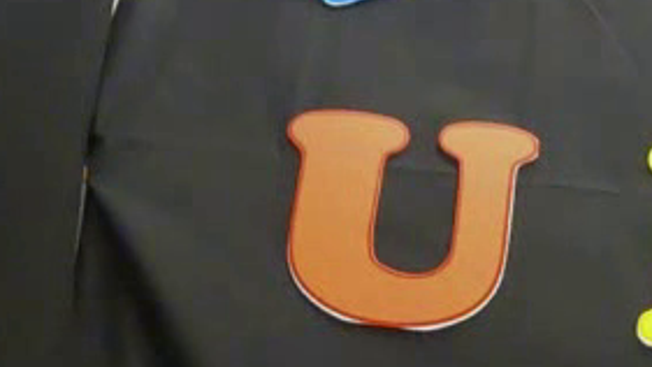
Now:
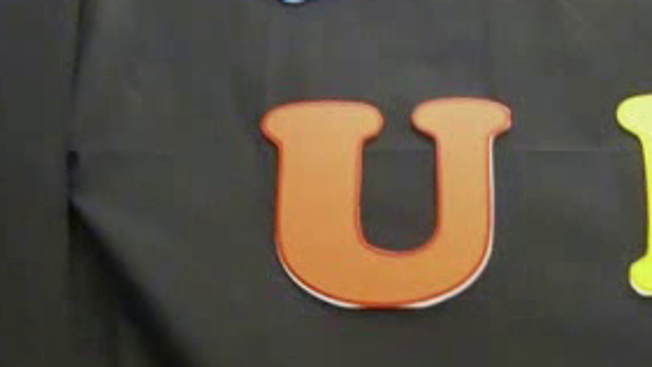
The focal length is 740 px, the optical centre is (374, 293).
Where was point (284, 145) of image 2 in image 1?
[307, 151]
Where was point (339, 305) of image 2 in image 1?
[342, 319]
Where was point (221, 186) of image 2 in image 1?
[240, 186]
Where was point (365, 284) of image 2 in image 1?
[370, 301]
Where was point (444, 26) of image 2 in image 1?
[484, 46]
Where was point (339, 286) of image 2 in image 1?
[344, 301]
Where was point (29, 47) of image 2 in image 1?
[64, 30]
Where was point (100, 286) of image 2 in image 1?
[108, 274]
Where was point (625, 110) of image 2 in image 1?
out of view
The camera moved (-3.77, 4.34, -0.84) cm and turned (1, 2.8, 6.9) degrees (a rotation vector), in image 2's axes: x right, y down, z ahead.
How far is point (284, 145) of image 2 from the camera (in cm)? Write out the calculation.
Match in image 1: (307, 151)
Lens distortion: too large to triangulate
Depth ≈ 94.1 cm
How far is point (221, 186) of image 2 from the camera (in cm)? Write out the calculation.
Match in image 1: (240, 186)
Lens distortion: too large to triangulate
Depth ≈ 93.7 cm
